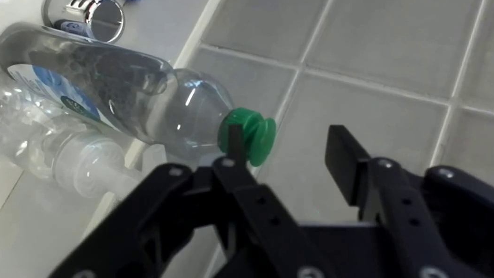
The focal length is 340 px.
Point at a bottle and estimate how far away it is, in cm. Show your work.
Position in the image: (56, 146)
Opposite edges: (30, 171), (65, 110)
Apparent span = √((65 − 30)² + (171 − 110)²) = 70 px
True span ≈ 4.7 cm
Distance = focal length × true span / apparent span = 340 × 4.7 / 70 = 22.8 cm
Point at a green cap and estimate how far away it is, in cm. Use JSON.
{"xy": [257, 126], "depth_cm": 18.5}
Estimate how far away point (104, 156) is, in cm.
21.8
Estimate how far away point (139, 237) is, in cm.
8.8
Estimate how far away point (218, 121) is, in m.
0.188
